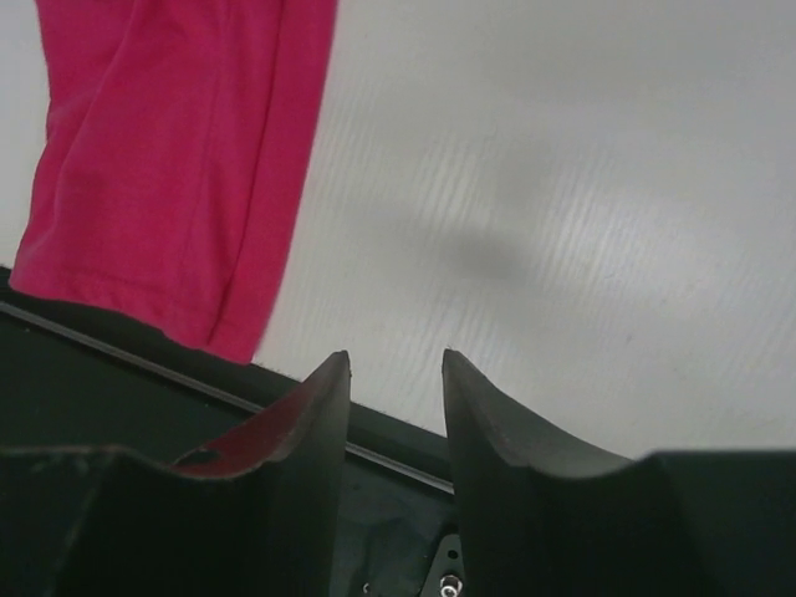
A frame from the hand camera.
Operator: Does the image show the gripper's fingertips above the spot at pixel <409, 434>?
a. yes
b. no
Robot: a
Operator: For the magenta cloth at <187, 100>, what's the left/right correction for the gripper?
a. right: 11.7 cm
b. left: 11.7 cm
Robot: b
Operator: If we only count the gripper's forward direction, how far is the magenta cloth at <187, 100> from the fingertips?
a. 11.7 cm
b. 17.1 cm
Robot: b
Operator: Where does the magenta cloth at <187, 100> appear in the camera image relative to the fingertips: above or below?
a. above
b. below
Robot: a
